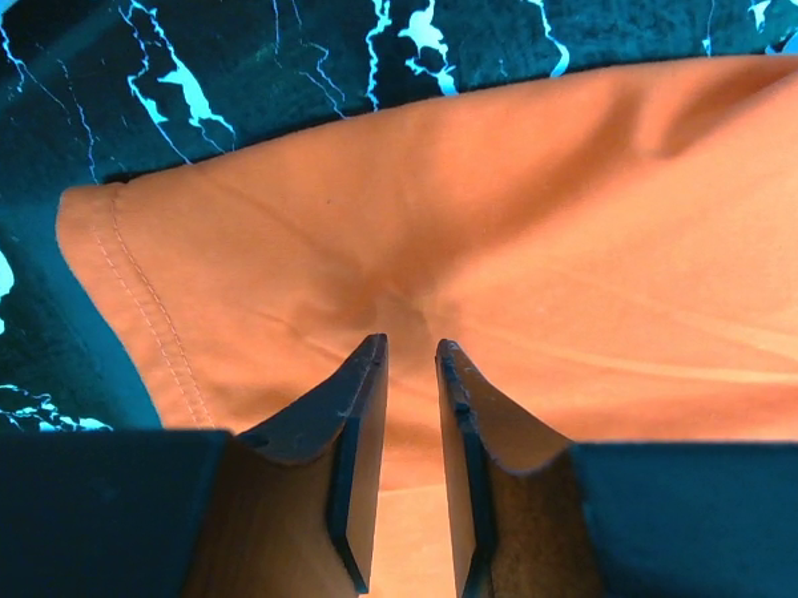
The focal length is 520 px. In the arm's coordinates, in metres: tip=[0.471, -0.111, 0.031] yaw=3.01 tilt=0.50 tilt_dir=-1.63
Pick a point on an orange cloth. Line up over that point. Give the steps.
Orange cloth: pixel (621, 233)
Spot straight below the gripper: (413, 331)
Offset right in the image ≈ 0.058 m
Offset up in the image ≈ 0.034 m
Image right, in the arm's axes = (cos(yaw), sin(yaw)) = (cos(3.01), sin(3.01)) = (-0.991, 0.131)
Image up, in the arm's axes = (-sin(yaw), cos(yaw)) = (-0.131, -0.991)
Move = offset right × image right + offset up × image up = 0.058 × (-0.991, 0.131) + 0.034 × (-0.131, -0.991) = (-0.062, -0.026) m
Goal = tip + move = (0.471, -0.111) + (-0.062, -0.026) = (0.409, -0.137) m
Length of the move = √((-0.062)² + (-0.026)²) = 0.067 m
Lined up to begin with (within 0.02 m)? 0.067 ≥ 0.02, so no
